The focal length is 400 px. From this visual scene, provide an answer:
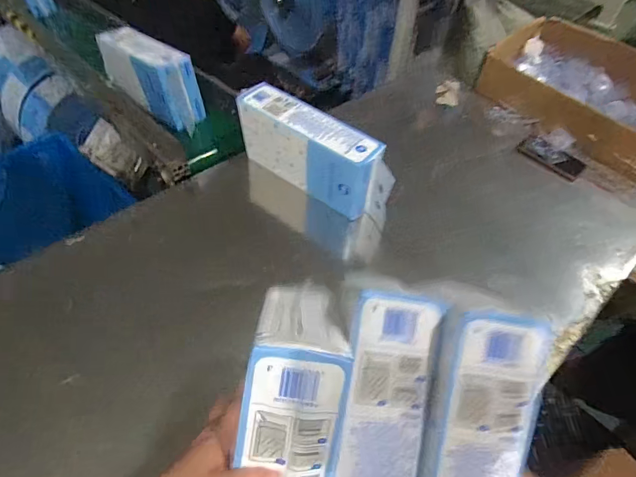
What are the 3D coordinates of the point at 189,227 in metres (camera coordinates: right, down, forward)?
(-0.278, -0.025, 0.893)

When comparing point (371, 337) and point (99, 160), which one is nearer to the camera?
point (371, 337)

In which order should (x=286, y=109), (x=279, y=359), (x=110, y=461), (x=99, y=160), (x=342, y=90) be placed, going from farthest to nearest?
(x=342, y=90) > (x=99, y=160) > (x=286, y=109) > (x=110, y=461) > (x=279, y=359)

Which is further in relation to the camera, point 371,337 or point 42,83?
point 42,83

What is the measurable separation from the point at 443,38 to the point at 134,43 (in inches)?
46.64

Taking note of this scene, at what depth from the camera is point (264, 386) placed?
33.1 cm

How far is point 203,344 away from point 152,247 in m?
0.255

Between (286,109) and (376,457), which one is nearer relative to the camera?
(376,457)

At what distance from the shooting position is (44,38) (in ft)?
5.226

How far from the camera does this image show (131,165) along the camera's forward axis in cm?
121.6

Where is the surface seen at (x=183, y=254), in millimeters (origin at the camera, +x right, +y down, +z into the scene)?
(-281, 33, 864)

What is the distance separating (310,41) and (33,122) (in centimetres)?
128.9

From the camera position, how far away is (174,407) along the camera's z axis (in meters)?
0.668

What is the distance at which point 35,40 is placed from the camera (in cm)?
158.3

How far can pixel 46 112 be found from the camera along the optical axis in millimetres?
1612

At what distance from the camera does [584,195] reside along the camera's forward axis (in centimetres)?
91.1

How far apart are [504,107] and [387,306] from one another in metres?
0.974

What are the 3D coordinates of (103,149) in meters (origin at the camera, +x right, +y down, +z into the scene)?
(-0.595, -0.248, 1.151)

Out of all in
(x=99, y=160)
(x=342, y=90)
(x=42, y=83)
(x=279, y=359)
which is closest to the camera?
(x=279, y=359)

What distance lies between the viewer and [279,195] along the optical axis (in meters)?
1.002

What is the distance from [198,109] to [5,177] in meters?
1.035

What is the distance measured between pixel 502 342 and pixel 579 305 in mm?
528

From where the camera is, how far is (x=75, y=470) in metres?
0.673
